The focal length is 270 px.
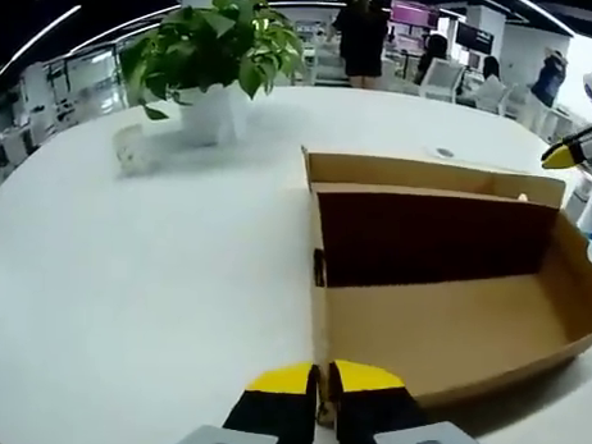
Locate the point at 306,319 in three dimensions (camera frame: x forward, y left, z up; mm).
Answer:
(223, -8, -83)

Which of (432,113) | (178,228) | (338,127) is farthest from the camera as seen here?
(432,113)

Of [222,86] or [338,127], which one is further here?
[338,127]

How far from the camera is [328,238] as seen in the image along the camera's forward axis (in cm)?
22.1

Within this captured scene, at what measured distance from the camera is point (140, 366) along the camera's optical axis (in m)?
0.184

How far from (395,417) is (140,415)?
8.13 inches

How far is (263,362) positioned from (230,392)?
0.037 meters

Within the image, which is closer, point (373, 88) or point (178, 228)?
point (178, 228)

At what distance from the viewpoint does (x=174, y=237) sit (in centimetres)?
31.0

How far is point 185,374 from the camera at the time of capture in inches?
7.20

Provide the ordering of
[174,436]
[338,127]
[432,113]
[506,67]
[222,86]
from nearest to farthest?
[174,436] < [222,86] < [338,127] < [432,113] < [506,67]

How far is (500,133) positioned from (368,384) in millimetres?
955

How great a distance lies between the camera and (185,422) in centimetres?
15.1

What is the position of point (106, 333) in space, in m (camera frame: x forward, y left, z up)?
(0.207, 0.195, -0.105)

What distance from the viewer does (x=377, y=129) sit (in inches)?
22.72

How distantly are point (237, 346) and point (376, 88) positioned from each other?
2.980 meters

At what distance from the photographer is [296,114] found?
663 mm

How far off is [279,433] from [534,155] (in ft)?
3.049

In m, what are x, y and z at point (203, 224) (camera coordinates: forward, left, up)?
(0.327, 0.117, -0.002)

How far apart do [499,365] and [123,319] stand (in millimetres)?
351

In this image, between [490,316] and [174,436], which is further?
[490,316]

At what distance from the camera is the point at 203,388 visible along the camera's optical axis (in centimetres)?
17.4

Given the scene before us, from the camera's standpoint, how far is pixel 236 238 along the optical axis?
0.305 metres
